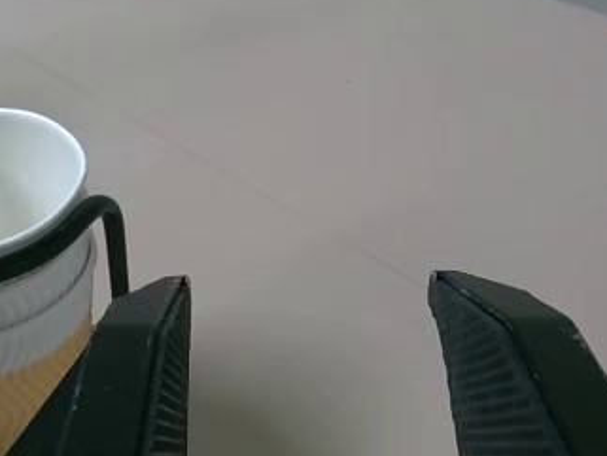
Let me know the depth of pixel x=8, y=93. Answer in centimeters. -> Maybe 44.8 centimeters.
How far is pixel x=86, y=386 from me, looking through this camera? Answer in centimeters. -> That's 7.0 centimeters.
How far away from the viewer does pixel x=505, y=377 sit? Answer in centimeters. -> I'd say 7.8 centimeters.
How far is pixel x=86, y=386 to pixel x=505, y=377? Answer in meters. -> Straight line: 0.042 meters.
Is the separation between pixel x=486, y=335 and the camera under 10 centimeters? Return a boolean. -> true
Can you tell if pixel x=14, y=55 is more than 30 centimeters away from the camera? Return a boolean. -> true
